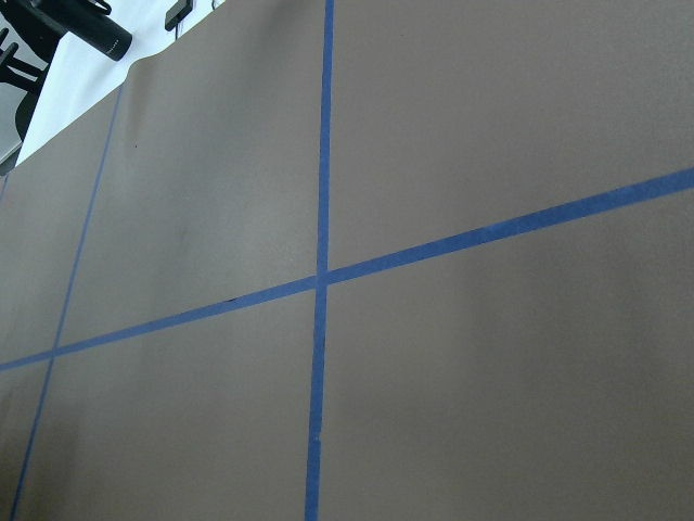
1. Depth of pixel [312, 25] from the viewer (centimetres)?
approximately 46.5 centimetres
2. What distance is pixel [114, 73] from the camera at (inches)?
approximately 42.8 inches
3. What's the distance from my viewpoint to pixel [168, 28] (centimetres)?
approximately 97.3 centimetres
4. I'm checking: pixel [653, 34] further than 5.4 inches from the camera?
yes
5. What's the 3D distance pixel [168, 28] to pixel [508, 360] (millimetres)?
approximately 976 millimetres
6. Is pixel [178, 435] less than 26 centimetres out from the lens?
no
